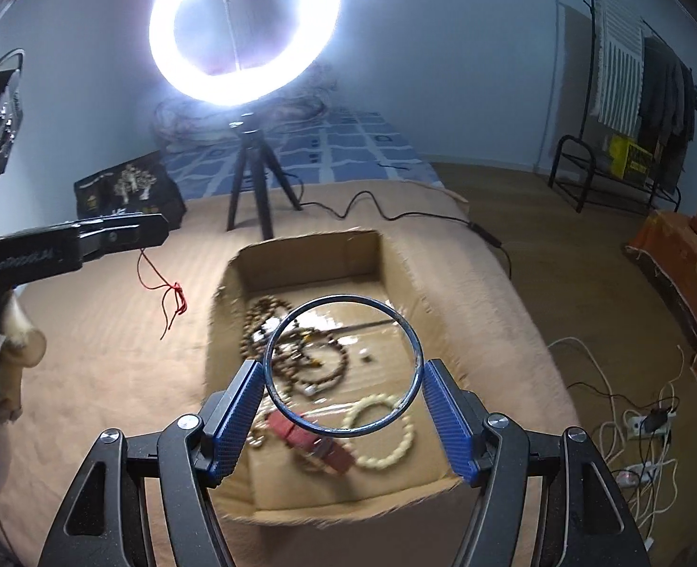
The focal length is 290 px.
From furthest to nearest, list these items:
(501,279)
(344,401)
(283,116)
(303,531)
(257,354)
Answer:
1. (283,116)
2. (501,279)
3. (257,354)
4. (344,401)
5. (303,531)

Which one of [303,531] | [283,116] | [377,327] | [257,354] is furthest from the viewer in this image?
[283,116]

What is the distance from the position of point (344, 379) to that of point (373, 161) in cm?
61.0

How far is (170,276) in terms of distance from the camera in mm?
367

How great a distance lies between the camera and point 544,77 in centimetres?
115.2

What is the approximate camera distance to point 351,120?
114.7 centimetres

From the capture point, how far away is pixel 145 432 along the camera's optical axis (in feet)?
0.653

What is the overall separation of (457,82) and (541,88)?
0.613 metres

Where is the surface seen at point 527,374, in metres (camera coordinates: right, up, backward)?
(0.182, -0.091, -0.246)

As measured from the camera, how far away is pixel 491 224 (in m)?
1.095

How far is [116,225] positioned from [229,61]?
296mm

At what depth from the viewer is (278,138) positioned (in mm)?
932

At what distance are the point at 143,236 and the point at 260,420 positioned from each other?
166mm

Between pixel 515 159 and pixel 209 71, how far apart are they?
6.255 feet

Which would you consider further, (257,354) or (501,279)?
(501,279)

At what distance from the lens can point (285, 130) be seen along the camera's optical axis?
1.005m

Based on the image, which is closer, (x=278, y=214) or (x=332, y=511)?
(x=332, y=511)

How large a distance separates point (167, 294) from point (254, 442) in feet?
0.809

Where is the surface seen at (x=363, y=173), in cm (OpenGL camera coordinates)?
(3.5, 25.1, -63.2)

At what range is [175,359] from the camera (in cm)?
26.4

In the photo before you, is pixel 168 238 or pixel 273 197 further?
pixel 273 197

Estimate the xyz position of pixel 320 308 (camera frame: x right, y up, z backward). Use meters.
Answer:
(-0.029, -0.027, -0.307)

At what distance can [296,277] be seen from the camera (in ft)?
1.084
